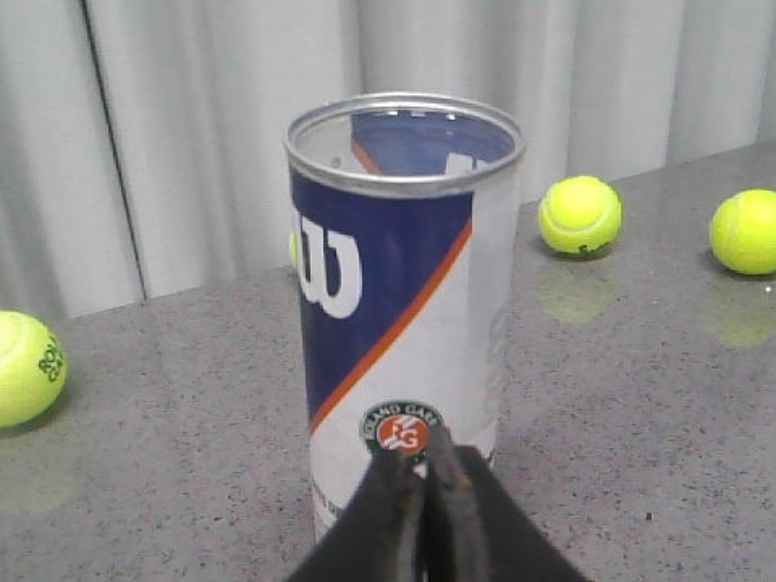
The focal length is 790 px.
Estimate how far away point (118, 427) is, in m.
0.483
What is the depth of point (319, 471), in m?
0.303
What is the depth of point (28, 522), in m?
0.412
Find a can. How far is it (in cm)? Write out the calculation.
Pixel: (443, 157)
Edge pixels: (300, 316), (508, 301)
Size in pixels = √((508 - 300)² + (316 - 301)²) = 209 px
True size ≈ 7.1 cm
Depth = focal length × true size / size in pixels = 790 × 7.1 / 209 = 26.8 cm
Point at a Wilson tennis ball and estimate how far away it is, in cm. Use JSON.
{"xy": [2, 364], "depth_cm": 45.3}
